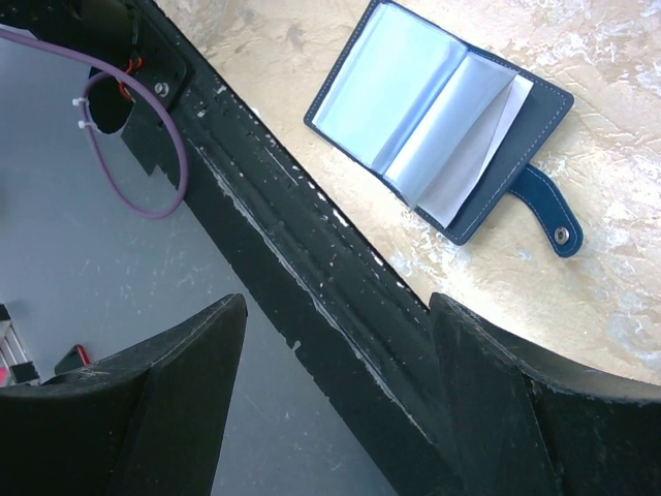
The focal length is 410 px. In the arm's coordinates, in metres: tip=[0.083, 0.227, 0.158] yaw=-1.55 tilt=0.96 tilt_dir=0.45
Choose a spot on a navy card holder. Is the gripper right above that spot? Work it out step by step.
Navy card holder: pixel (444, 119)
Going straight down, the gripper lands at: (447, 274)
Error right in the picture ≈ 0.003 m
Error up in the picture ≈ 0.099 m
Picture right, in the arm's axes = (cos(yaw), sin(yaw)) = (cos(-1.55), sin(-1.55)) = (0.021, -1.000)
Picture up, in the arm's axes = (-sin(yaw), cos(yaw)) = (1.000, 0.021)
Move = error right × picture right + error up × picture up = 0.003 × (0.021, -1.000) + 0.099 × (1.000, 0.021) = (0.099, -0.001) m
New position = tip + move = (0.083, 0.227) + (0.099, -0.001) = (0.182, 0.226) m
Length of the move = √(0.099² + (-0.001)²) = 0.099 m
Lined up (within 0.02 m)? 0.099 ≥ 0.02, so no
